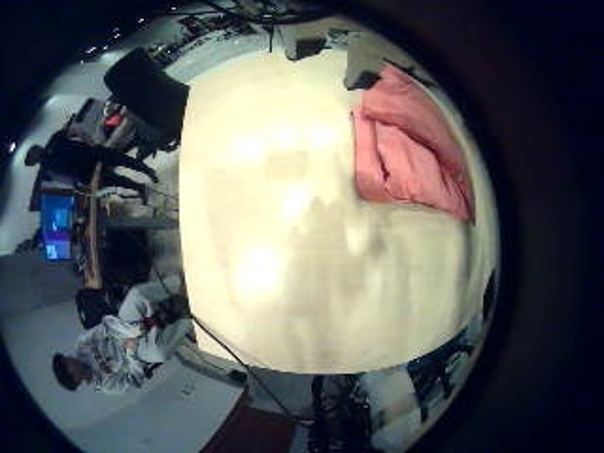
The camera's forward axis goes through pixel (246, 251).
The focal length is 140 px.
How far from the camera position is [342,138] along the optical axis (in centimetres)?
14.4

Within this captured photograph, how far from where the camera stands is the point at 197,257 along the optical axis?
26.1 cm

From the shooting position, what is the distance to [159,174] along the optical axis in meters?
1.42

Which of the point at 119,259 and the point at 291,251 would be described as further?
the point at 119,259

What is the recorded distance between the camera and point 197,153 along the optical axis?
244 millimetres

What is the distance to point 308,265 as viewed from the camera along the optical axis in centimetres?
18.5

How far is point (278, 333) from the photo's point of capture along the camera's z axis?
0.689 ft

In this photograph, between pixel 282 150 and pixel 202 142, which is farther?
pixel 202 142

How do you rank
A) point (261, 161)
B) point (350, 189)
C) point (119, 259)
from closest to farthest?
point (350, 189)
point (261, 161)
point (119, 259)

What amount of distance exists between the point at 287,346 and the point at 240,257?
17.1 centimetres

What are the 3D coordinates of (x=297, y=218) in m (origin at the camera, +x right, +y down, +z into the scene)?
(0.069, -0.046, 0.186)

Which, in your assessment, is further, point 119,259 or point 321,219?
point 119,259

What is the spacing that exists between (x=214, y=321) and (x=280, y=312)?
137 millimetres

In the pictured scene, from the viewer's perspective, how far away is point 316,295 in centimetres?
18.3

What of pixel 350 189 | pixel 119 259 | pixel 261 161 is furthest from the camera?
pixel 119 259

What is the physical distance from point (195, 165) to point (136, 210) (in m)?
2.04

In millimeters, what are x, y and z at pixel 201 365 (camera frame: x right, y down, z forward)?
(-560, 1399, 1379)

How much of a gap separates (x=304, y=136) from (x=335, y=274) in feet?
0.68

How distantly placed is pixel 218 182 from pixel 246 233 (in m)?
0.11

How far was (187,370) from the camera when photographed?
4.408ft

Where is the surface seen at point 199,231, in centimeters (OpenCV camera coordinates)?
(-8.9, -3.7, 25.4)

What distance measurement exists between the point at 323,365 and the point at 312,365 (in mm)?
20

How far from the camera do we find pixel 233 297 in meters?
0.24
